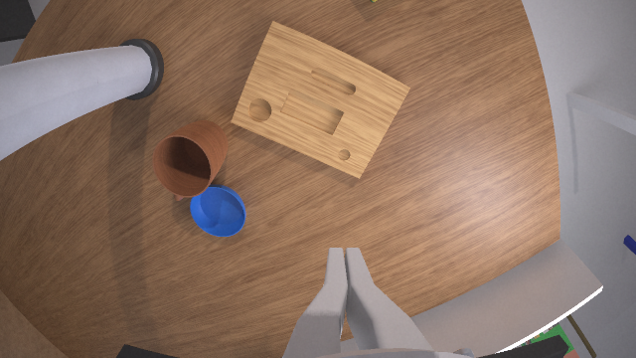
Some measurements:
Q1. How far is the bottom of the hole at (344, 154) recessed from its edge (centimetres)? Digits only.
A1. 0.4

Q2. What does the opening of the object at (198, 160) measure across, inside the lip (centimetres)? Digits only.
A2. 7.8

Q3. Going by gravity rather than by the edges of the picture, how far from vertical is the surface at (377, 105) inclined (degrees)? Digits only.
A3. 90

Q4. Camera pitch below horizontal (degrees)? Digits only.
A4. 64

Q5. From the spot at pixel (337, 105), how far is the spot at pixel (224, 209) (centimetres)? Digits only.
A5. 24.0

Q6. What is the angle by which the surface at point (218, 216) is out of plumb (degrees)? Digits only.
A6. 90

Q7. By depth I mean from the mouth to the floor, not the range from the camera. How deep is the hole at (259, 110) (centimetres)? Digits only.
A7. 0.9

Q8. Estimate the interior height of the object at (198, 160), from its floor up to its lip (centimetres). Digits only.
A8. 8.6

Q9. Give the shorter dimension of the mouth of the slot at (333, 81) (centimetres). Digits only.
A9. 1.5

